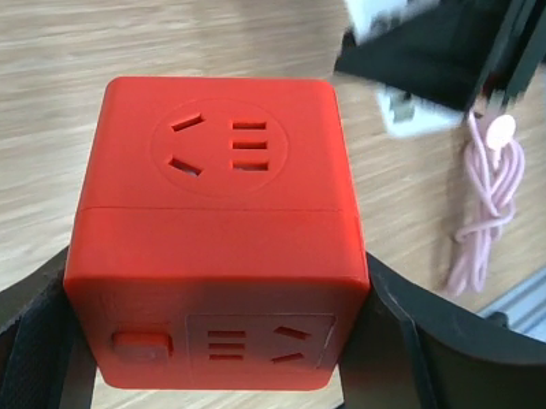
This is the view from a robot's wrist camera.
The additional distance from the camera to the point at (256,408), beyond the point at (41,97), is 11.9 cm.
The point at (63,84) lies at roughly 30.9 cm from the camera.
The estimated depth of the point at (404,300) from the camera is 10.0 cm.
